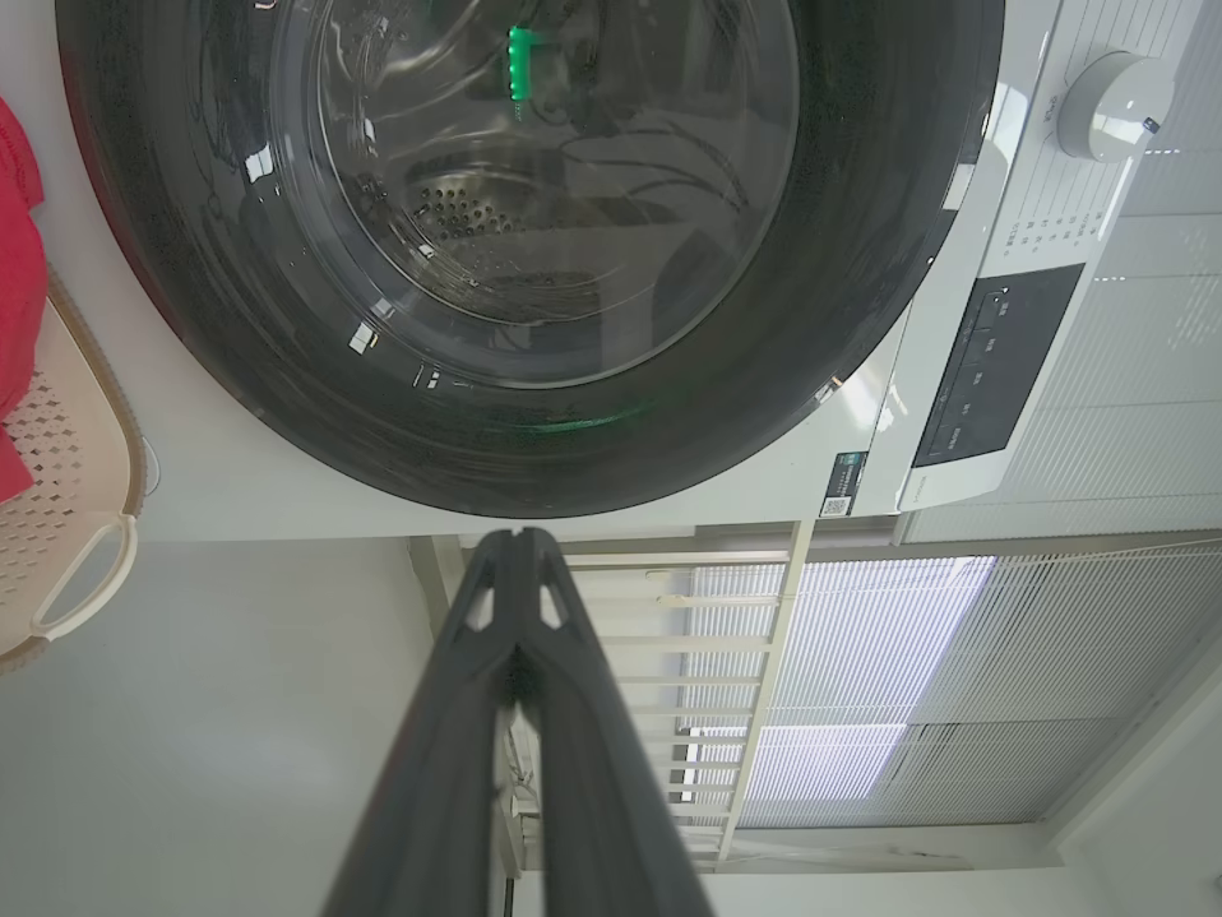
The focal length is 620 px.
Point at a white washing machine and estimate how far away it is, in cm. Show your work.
Pixel: (609, 265)
Opposite edges: (134, 269), (1089, 269)
Apparent span = 1089 - 134 = 955 px
Real span: about 63.4 cm
Distance = focal length * real span / apparent span = 620 * 63.4 / 955 = 41.2 cm
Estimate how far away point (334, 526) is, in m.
0.560
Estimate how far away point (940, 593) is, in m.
1.823
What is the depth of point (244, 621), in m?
0.889
